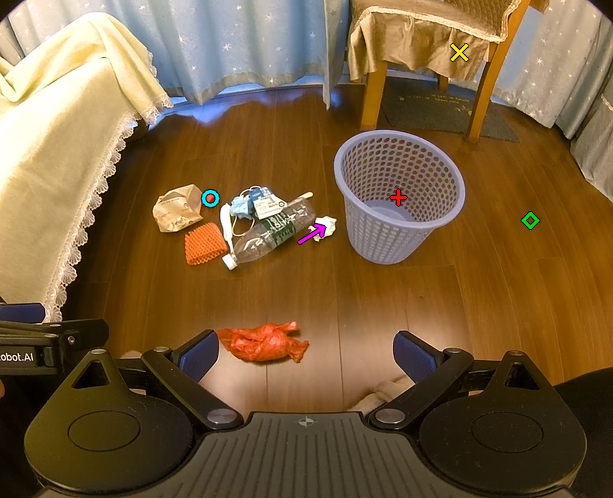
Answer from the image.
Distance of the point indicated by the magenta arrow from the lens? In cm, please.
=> 62.9
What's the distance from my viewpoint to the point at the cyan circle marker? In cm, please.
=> 68.3
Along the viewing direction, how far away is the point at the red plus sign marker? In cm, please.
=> 60.8
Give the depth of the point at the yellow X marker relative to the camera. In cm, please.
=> 49.5
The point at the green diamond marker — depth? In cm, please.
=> 65.4
